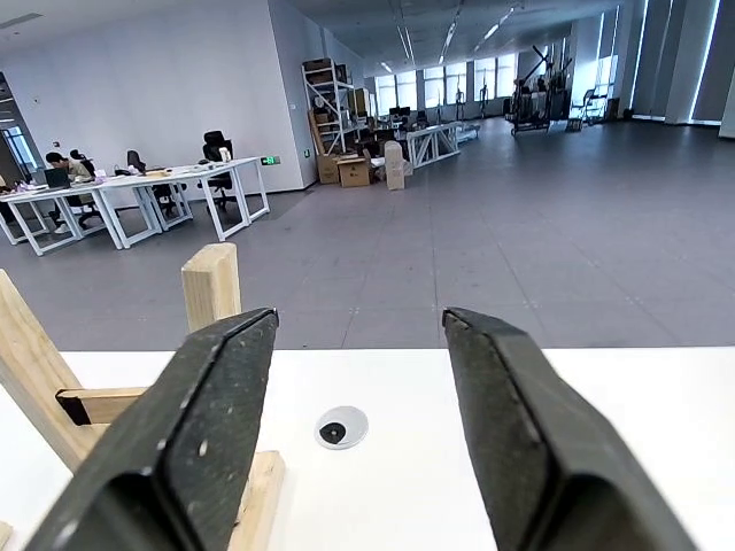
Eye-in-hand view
Operator: What depth would a depth sensor at the camera report for the spot at pixel (422, 363)? Reply in plain English.
Robot: The camera sees the spot at pixel (422, 363) at a depth of 45.5cm.
Operator: What's the length of the vector from the spot at pixel (263, 514) to the spot at pixel (360, 515)? Reply in plain English.
Robot: The straight-line distance between the spot at pixel (263, 514) and the spot at pixel (360, 515) is 8.0cm.
Operator: Please give distance of the spot at pixel (474, 347) from the spot at pixel (36, 335). Reply in plain English.
Robot: In the real scene, the spot at pixel (474, 347) and the spot at pixel (36, 335) are separated by 31.9cm, point to point.
Operator: Give me the depth of the spot at pixel (36, 335). Reply in plain English.
Robot: The spot at pixel (36, 335) sits 25.5cm from the camera.
Operator: whats closer to the camera the spot at pixel (474, 347) or the spot at pixel (70, 433)
Reply in plain English.
Robot: Of the spot at pixel (474, 347) and the spot at pixel (70, 433), the one in front from the camera's view is the spot at pixel (474, 347).
Operator: If I'm looking through this camera, how far away is the spot at pixel (263, 514)? Reply in plain English.
Robot: In this image, the depth of the spot at pixel (263, 514) is roughly 28.8cm.
